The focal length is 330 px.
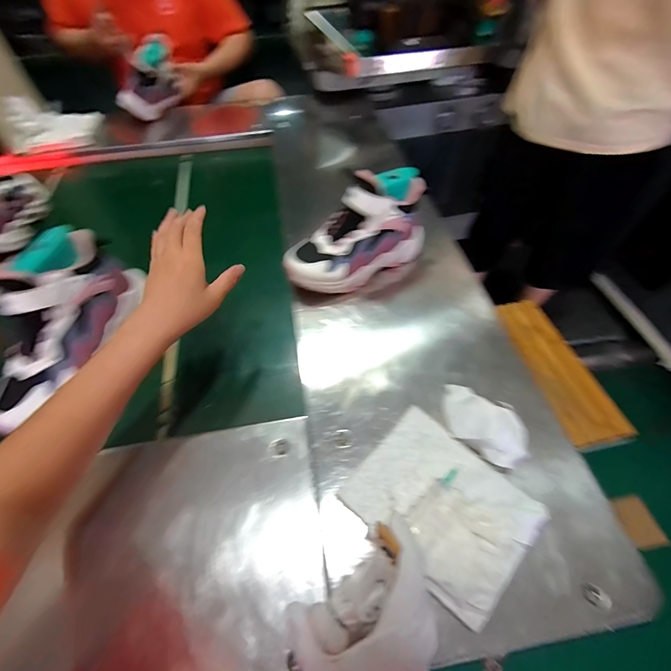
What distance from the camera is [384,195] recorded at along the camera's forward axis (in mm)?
455

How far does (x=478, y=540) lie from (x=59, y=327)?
1.772 feet

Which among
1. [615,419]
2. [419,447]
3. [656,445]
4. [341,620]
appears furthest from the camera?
[656,445]

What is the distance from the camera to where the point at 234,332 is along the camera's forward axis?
0.517m

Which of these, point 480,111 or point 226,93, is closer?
point 226,93

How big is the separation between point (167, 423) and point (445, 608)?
375mm

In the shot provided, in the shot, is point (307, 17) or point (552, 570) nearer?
point (552, 570)

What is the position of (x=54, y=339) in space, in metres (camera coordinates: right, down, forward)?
(-0.360, 0.005, 0.420)

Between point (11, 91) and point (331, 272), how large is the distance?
96.6cm

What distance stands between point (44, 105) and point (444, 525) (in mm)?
1363

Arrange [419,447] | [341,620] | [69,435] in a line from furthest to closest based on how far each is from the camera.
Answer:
[419,447] > [69,435] > [341,620]

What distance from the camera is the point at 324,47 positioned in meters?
0.890

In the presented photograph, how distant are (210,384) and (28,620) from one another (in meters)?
0.274

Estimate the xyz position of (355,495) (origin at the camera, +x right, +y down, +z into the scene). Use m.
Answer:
(0.020, 0.162, 0.333)

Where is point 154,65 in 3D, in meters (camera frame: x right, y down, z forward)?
(-0.450, -0.670, 0.816)

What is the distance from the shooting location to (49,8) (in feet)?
3.093

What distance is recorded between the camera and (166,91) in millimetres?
894

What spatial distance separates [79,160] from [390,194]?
843mm

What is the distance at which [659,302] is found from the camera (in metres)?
1.130

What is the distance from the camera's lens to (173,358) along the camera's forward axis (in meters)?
0.498

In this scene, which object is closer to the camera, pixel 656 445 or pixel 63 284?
pixel 63 284

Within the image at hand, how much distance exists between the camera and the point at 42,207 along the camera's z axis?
70.3 cm

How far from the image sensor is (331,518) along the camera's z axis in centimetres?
34.4
